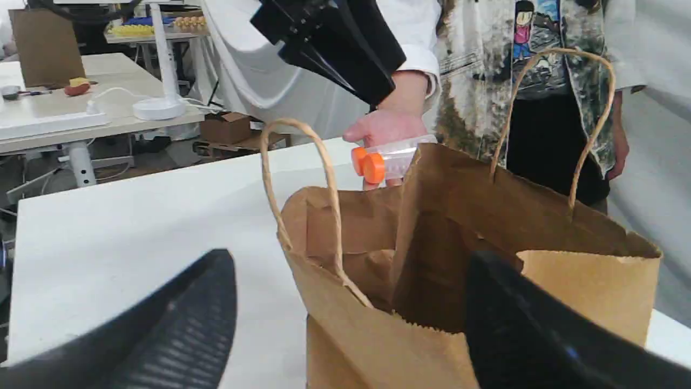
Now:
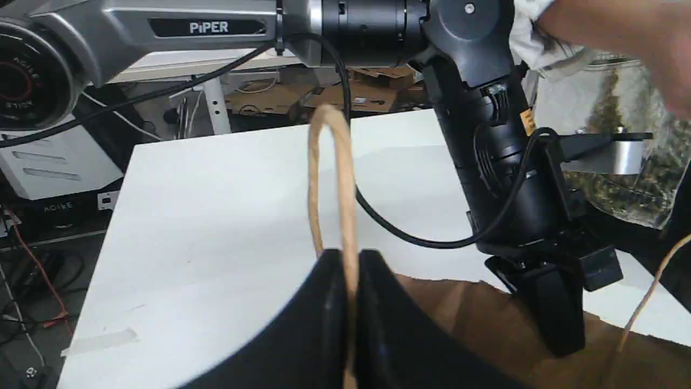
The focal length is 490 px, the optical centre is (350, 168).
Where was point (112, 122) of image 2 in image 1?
out of view
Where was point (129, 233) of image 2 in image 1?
[39, 266]
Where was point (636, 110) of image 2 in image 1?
[467, 104]
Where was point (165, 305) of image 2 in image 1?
[100, 312]
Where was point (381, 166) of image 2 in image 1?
[278, 187]
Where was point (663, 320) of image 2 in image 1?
hidden
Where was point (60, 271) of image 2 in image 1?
out of view
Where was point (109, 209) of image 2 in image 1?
out of view
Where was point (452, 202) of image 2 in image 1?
hidden
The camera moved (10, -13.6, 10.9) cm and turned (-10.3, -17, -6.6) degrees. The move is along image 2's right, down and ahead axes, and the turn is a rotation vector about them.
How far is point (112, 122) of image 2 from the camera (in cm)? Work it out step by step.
In image 1: out of view, so can't triangulate
Depth by eye ≈ 212.3 cm
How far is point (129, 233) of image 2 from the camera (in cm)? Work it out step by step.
In image 1: (39, 266)
Lens distortion: small
With the camera's turn undone = (39, 266) rotated by (10.3, 17, 6.6) degrees = (215, 146)
Parallax in y = 146 − 233 = -87 px
Pixels from centre = 146 − 168 = -22 px
Depth = (focal length × move down − pixels from centre × move ahead) ÷ parallax = (490 × (-13.6) − (-22) × 10.9) ÷ (-87) = (-6664 − (-239.8)) ÷ (-87) = -6424.2 ÷ (-87) = 73.8 cm
